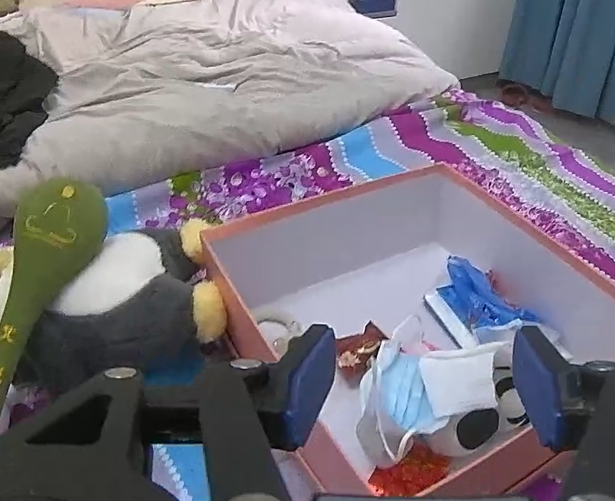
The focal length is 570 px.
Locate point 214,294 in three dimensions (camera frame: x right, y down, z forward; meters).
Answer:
(-0.087, 0.041, 0.527)

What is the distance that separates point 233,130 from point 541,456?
61.0 cm

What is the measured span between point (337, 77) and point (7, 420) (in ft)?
2.63

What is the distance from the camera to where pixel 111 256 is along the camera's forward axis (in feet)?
1.79

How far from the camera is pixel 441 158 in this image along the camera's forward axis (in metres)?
0.89

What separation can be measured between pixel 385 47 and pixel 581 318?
0.87 m

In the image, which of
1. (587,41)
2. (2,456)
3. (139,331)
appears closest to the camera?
(2,456)

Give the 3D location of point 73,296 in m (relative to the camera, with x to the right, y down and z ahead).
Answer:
(-0.224, 0.046, 0.514)

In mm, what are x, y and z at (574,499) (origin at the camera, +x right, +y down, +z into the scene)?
(31, 31, 59)

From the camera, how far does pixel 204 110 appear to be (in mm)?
829

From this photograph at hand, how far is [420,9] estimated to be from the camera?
205.7 centimetres

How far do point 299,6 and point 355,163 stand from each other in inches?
26.63

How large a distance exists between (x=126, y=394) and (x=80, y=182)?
509 mm

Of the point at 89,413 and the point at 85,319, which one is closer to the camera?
the point at 89,413

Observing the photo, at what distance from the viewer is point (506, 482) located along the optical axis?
405 millimetres

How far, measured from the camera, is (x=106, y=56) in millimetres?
1088

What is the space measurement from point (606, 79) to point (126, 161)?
2142 millimetres

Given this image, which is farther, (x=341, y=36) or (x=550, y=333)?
(x=341, y=36)

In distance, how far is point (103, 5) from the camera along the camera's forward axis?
119.3 cm

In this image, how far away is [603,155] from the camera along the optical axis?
210.2cm

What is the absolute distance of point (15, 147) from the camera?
0.72 m

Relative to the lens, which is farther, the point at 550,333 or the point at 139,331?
the point at 550,333

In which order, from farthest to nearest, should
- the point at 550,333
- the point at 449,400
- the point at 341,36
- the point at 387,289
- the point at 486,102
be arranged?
the point at 341,36 → the point at 486,102 → the point at 387,289 → the point at 550,333 → the point at 449,400
